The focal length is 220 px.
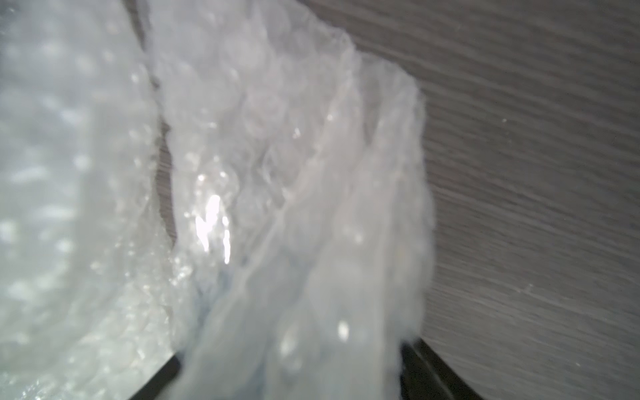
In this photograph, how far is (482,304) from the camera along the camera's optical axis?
4.13 inches

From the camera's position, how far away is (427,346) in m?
0.082

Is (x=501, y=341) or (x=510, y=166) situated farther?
(x=501, y=341)

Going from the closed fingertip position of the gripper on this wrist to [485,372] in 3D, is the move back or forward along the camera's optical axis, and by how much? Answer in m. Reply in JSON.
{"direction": "forward", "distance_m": 0.020}

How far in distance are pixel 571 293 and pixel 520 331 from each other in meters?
0.026

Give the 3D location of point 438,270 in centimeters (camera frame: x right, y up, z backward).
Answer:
(5.9, -3.0, -10.3)

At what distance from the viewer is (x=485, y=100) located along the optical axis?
0.266 feet

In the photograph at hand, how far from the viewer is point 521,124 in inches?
3.24

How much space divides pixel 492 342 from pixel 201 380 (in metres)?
0.131

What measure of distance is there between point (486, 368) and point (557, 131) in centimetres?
10.9

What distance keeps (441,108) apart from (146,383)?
0.126 m

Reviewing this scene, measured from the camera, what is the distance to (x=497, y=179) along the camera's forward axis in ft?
0.292

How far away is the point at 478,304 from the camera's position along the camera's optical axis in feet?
0.345

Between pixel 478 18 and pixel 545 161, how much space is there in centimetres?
5.5

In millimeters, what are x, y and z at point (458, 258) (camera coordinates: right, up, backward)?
(66, -24, -100)

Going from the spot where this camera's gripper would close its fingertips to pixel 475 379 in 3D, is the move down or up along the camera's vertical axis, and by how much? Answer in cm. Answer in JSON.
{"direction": "down", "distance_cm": 3.7}

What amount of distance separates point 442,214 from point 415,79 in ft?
0.171

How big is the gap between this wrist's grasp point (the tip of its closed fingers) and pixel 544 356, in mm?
117

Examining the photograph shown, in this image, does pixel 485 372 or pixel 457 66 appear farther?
pixel 485 372

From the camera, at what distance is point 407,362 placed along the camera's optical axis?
0.249 feet

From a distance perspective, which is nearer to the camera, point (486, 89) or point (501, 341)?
point (486, 89)

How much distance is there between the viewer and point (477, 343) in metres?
0.111

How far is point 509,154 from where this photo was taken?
3.37 inches

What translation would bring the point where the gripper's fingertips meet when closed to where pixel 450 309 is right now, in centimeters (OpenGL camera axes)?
(6.7, 0.2, -1.2)

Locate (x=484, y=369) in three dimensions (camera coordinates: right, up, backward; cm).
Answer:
(9.0, -8.1, -11.5)
